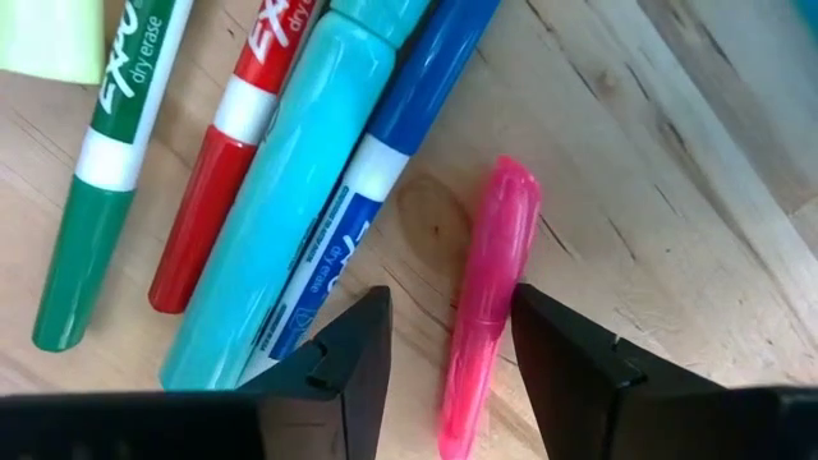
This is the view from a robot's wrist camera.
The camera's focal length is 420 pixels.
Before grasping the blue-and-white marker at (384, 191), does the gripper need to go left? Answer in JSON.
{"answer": true}

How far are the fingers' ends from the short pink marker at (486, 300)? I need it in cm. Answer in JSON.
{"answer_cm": 1.4}

